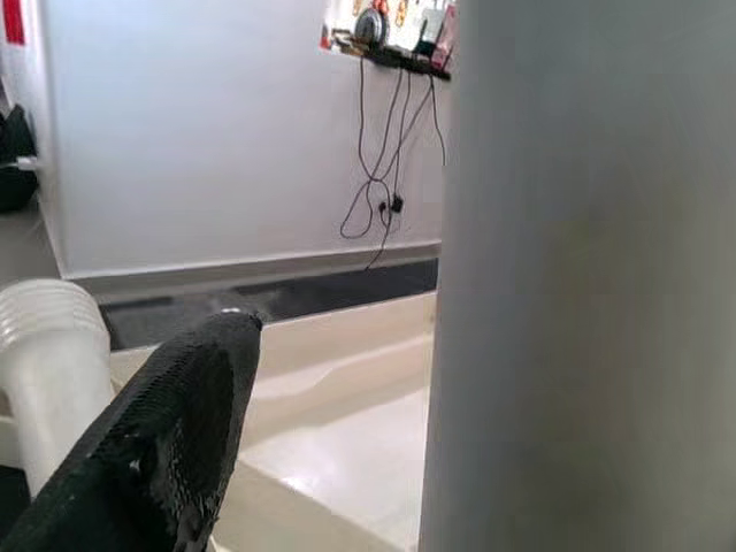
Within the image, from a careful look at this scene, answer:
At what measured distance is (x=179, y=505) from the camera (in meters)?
0.068

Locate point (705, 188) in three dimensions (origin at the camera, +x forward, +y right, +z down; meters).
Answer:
(0.073, 0.053, -0.013)

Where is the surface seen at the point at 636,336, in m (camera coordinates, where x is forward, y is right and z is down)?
(0.067, 0.038, 0.009)

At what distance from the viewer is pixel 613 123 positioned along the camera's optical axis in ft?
0.242

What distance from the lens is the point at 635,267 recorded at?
6.5cm

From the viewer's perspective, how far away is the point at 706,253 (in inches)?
2.58

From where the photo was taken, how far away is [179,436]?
6.8 cm

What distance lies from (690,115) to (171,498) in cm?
9.4

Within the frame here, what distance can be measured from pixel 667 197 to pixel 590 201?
0.44 inches

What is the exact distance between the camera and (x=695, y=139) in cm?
7.2

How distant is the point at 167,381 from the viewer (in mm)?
71

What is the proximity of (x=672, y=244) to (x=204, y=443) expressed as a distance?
2.91 inches

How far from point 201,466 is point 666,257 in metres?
0.074

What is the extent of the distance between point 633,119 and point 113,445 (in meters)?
0.088

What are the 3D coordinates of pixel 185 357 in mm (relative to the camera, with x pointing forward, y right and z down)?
(76, -29, 13)

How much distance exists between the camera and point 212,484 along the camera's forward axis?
7.5cm

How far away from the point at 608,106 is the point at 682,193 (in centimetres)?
1.8

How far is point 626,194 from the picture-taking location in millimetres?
75
